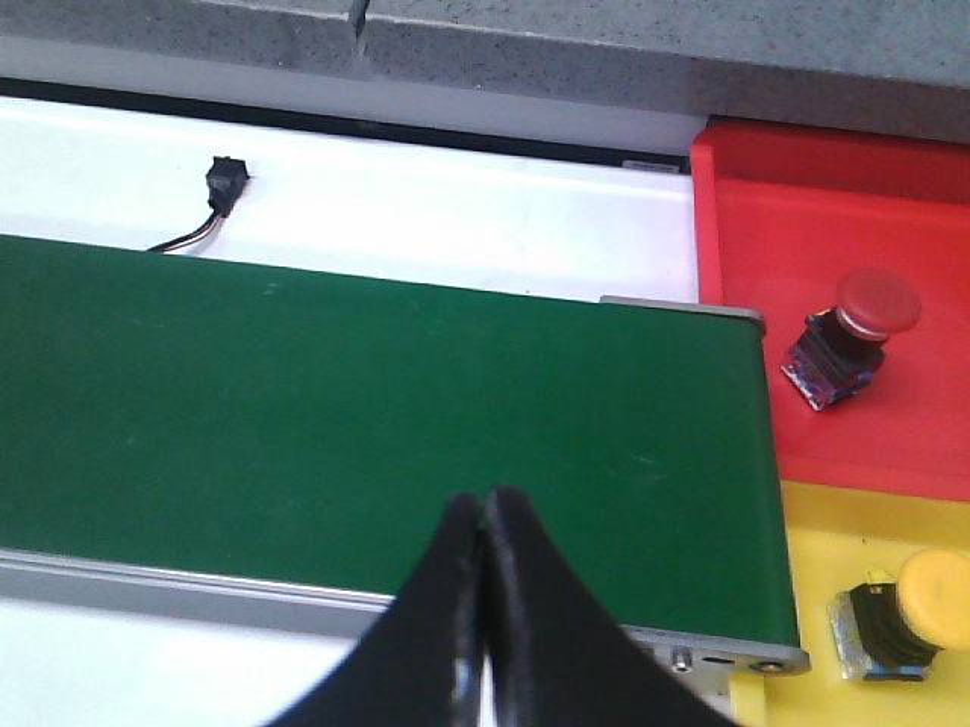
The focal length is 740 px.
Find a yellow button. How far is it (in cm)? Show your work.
Pixel: (934, 576)
Opposite edges: (933, 550), (933, 644)
Span in the image = 644 - 550 = 94 px
Physical span ≈ 3.6 cm
Depth = focal length * physical span / span in the image = 740 * 3.6 / 94 = 28.3 cm
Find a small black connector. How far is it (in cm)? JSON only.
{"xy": [228, 177], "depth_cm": 46.0}
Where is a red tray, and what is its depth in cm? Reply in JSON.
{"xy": [796, 205], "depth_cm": 48.1}
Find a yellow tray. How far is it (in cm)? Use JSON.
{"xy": [846, 533], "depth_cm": 35.4}
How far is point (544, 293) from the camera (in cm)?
43.5
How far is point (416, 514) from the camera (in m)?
0.288
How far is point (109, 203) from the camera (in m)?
0.461
